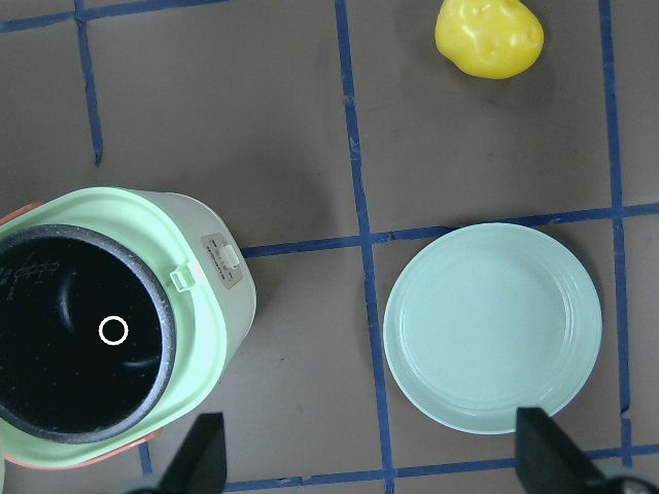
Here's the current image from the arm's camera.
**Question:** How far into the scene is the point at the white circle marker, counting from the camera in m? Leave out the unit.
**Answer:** 0.409

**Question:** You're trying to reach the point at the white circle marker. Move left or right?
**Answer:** left

